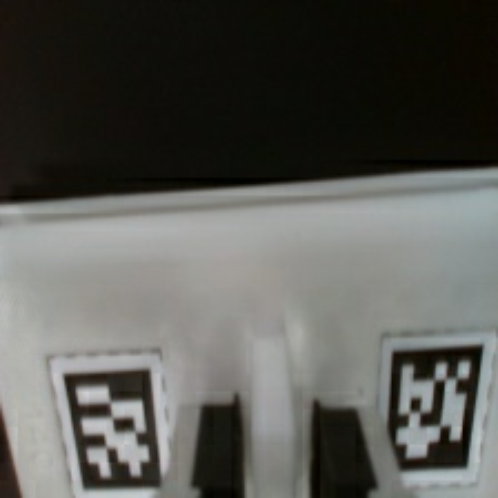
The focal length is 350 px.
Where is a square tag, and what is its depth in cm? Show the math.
Pixel: (112, 407)
Edge pixels: (64, 428), (168, 423)
Size in pixels = sqrt((168 - 64)**2 + (428 - 423)**2) = 104 px
Real size ~ 2.2 cm
Distance = focal length * real size / size in pixels = 350 * 2.2 / 104 = 7.4 cm
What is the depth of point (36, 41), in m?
0.075
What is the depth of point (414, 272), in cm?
7.2
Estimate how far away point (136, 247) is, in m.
0.074
